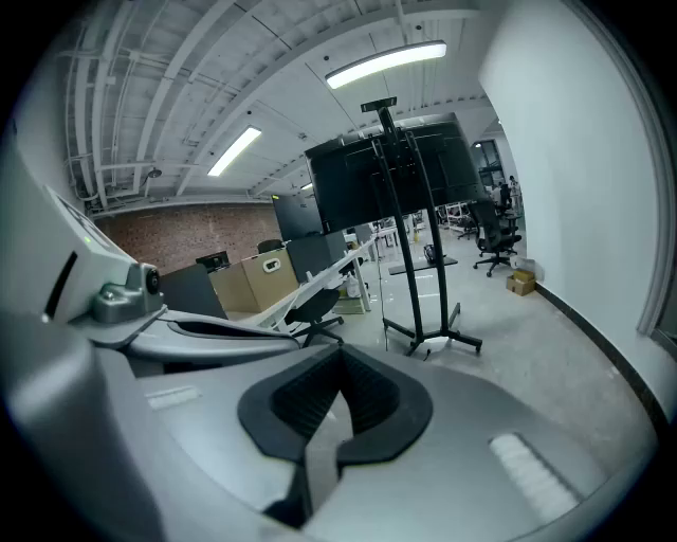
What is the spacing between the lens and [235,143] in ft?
4.881

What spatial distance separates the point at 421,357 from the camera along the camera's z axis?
0.973 meters

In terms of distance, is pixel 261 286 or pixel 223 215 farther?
pixel 223 215

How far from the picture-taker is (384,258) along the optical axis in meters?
4.119

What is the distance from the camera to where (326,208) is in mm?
1100

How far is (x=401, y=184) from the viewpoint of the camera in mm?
908

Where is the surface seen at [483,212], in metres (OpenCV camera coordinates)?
(1.808, -0.698, 1.575)

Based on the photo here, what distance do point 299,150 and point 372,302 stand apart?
3.100 m

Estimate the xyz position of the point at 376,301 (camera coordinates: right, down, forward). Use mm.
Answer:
(446, 444, 2026)

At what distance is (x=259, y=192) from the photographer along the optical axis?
3631 millimetres

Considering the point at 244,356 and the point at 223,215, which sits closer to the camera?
the point at 244,356

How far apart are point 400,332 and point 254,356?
4.752ft

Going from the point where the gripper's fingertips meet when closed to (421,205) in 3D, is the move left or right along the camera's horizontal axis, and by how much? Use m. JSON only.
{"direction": "right", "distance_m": 0.505}

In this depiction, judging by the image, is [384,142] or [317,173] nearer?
[384,142]

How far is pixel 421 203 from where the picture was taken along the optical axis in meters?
0.900

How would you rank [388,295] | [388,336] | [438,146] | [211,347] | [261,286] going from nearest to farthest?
[211,347]
[261,286]
[438,146]
[388,336]
[388,295]

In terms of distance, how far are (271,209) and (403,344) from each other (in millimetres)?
4972

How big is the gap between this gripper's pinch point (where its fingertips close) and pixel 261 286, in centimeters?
61.1

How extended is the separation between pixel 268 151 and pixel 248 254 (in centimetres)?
238.0

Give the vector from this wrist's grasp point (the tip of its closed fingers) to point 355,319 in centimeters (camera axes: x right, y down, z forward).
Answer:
(16.6, 53.0, 162.6)

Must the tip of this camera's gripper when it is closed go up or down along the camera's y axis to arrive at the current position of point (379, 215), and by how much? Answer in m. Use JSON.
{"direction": "up", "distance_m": 0.390}

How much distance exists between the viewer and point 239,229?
3500mm

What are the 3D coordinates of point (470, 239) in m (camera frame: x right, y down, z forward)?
(3.311, -0.704, 3.443)

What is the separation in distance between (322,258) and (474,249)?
3.276 m

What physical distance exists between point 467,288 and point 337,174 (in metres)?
1.823

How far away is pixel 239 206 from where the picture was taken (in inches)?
140.20

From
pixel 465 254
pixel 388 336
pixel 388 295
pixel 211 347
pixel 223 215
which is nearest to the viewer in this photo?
pixel 211 347
